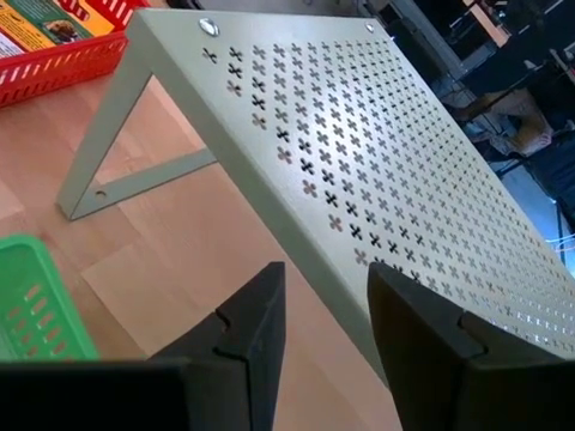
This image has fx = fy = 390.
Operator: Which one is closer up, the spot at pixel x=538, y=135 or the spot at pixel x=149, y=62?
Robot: The spot at pixel x=149, y=62.
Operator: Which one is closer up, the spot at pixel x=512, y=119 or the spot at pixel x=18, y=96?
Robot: The spot at pixel x=18, y=96.
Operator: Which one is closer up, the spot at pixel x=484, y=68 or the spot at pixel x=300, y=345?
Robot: The spot at pixel x=300, y=345.
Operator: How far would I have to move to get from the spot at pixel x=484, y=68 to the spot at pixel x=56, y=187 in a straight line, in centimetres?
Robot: 334.2 cm.
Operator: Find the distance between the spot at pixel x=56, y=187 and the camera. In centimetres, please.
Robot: 24.8 cm.
